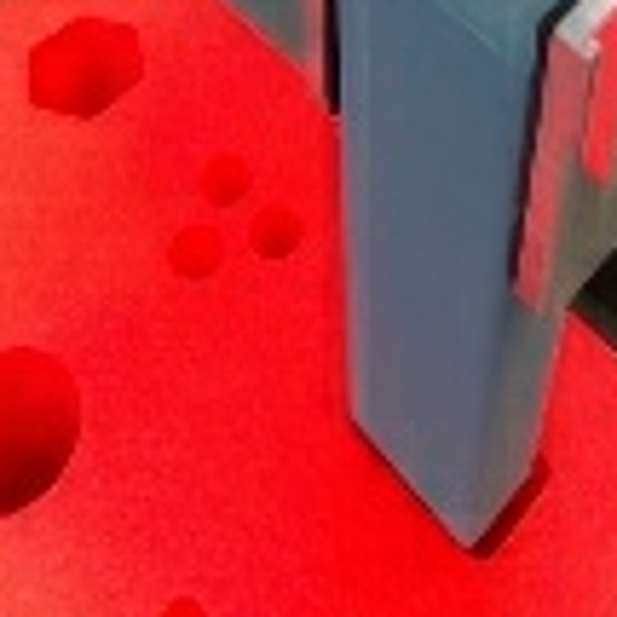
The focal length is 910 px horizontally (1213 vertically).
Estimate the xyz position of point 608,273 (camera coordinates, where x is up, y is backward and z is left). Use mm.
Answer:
(8, -273, -93)

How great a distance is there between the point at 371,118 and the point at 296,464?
0.259 feet

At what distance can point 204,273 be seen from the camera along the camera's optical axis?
0.794ft

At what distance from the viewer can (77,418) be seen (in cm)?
22.2

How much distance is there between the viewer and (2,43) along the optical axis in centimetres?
27.6

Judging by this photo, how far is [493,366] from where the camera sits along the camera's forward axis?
0.145 metres

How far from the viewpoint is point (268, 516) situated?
0.640 feet

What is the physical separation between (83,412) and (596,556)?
11.6 centimetres

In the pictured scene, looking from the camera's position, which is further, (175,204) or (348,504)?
(175,204)

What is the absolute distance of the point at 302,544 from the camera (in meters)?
0.191

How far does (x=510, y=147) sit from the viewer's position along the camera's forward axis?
11.7cm

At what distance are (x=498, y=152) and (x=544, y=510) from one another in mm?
91

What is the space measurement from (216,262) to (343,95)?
0.101 meters

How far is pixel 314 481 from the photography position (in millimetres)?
198

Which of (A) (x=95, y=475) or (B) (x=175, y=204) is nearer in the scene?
(A) (x=95, y=475)

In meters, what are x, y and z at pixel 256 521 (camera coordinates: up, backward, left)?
(-0.034, -0.194, 0.011)

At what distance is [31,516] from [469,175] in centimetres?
11.9

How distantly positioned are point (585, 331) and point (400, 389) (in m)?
0.066

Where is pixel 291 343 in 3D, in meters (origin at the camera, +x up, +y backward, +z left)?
(-0.006, -0.217, 0.004)

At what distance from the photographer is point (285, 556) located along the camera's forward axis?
0.623 feet
